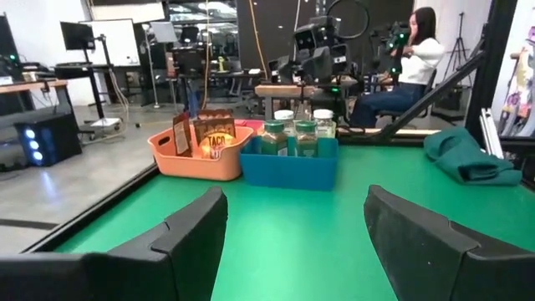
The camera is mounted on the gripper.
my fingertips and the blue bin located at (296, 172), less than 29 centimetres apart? no
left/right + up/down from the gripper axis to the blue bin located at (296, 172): right: 3.8 centimetres, down: 15.6 centimetres
